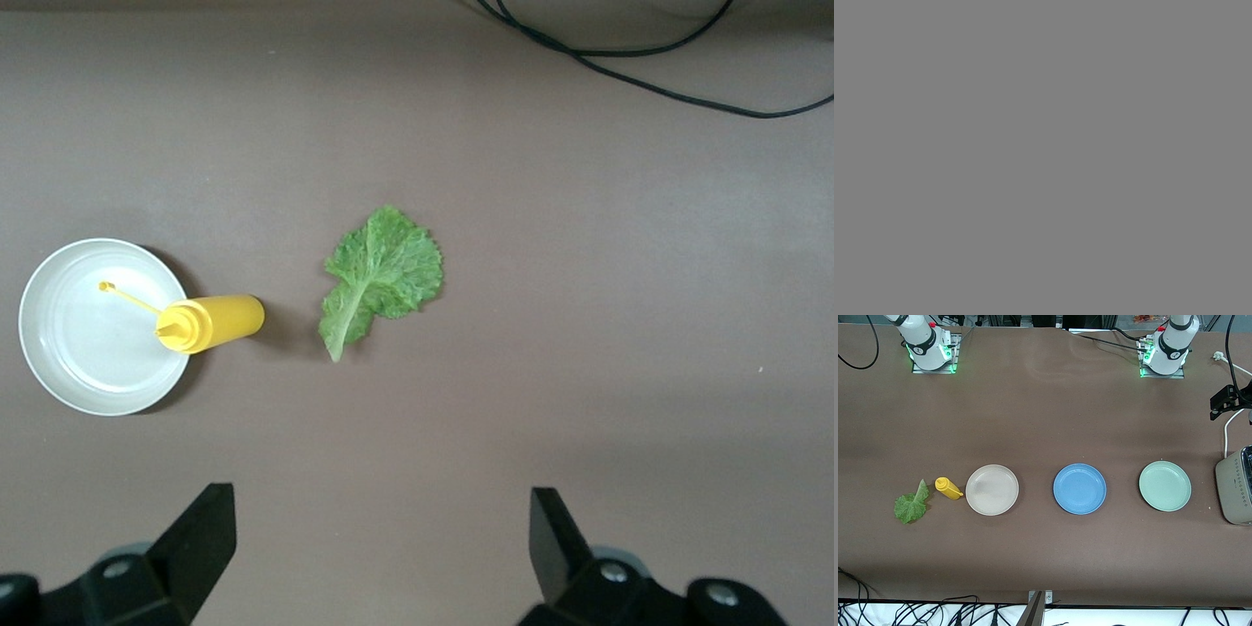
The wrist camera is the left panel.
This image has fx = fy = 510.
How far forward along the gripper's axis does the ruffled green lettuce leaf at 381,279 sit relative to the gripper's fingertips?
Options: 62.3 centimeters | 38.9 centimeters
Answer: 38.9 centimeters
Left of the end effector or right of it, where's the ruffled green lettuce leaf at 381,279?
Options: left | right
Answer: left
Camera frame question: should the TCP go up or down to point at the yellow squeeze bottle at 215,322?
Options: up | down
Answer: up
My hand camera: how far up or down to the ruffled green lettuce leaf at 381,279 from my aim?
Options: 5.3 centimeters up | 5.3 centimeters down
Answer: 5.3 centimeters up
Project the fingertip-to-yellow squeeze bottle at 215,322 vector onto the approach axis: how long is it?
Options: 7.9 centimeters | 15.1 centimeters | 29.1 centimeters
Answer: 29.1 centimeters
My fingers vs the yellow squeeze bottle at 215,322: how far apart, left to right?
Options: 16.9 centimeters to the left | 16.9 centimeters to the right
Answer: 16.9 centimeters to the left
